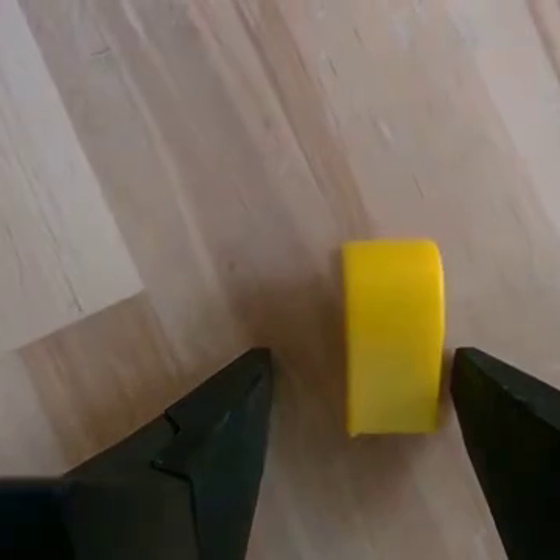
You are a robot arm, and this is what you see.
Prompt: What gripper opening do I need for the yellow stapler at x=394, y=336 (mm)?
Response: Best guess: 18 mm.

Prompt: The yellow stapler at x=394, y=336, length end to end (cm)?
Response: Best guess, 3.7 cm.

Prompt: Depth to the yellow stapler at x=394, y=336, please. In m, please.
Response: Its depth is about 0.090 m.

